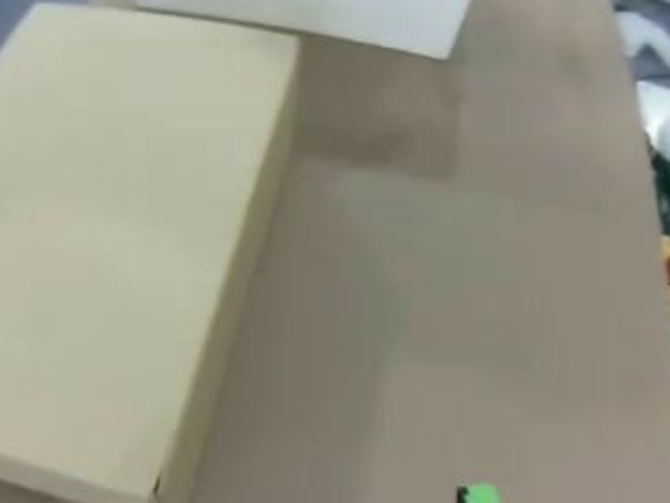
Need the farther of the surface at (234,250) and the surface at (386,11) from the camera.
The surface at (386,11).
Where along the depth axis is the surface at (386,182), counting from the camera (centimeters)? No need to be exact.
57 cm.
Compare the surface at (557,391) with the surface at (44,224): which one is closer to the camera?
The surface at (44,224).
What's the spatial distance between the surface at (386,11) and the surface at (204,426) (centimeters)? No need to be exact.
43 cm.
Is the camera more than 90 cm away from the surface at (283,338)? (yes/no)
No.
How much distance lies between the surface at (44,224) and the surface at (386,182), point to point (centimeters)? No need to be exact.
30 cm.
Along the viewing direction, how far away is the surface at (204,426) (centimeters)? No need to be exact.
41 cm.
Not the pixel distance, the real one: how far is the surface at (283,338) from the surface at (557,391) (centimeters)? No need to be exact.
22 cm.
